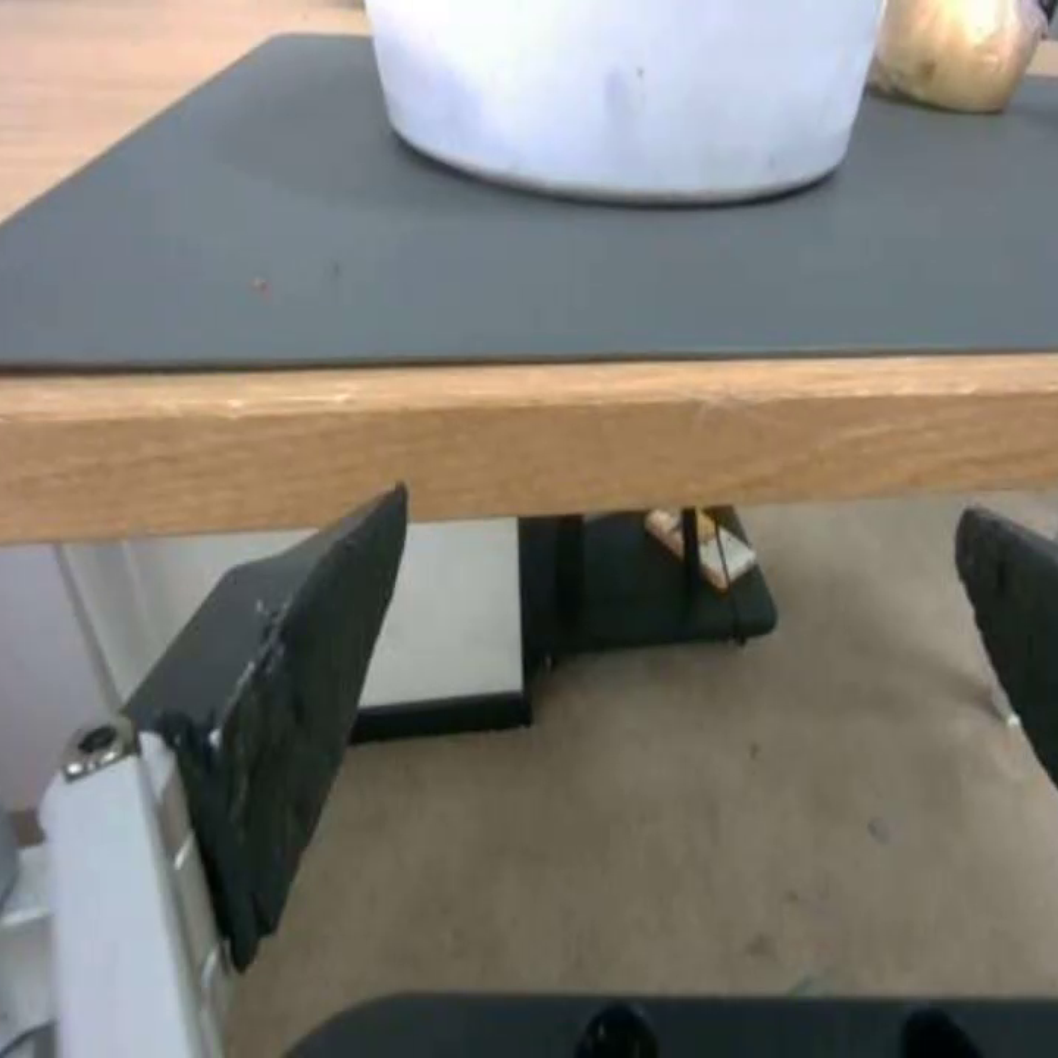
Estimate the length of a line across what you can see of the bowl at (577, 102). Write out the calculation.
Real size: about 18.4 cm
Edges: (384, 102), (860, 102)
Size in pixels = 860 - 384 = 476 px
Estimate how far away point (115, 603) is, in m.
0.85
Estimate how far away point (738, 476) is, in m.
0.17
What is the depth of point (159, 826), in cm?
7.0
